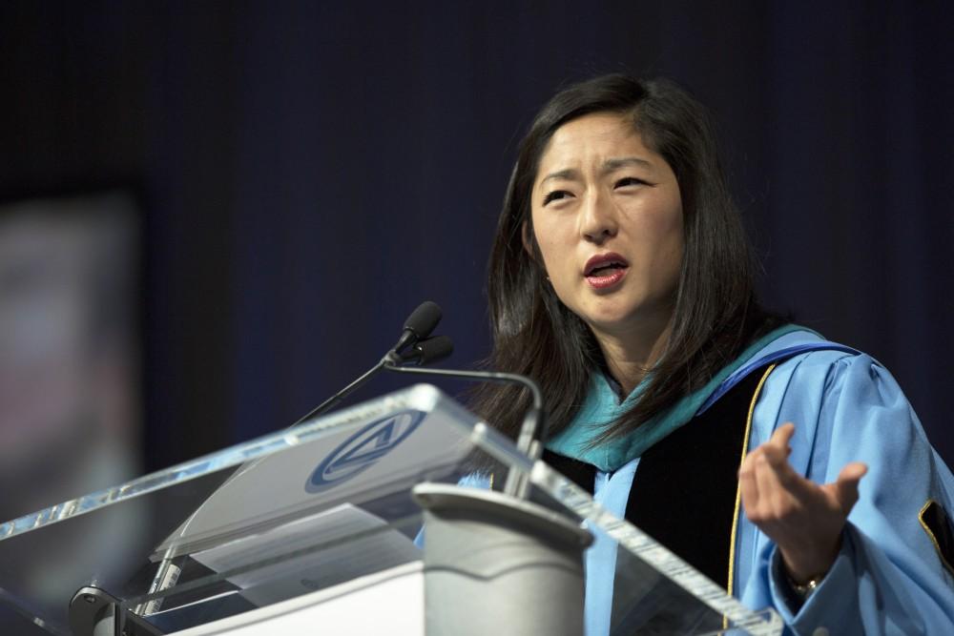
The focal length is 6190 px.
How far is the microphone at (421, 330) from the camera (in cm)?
440.5
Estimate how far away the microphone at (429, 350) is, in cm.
440.3
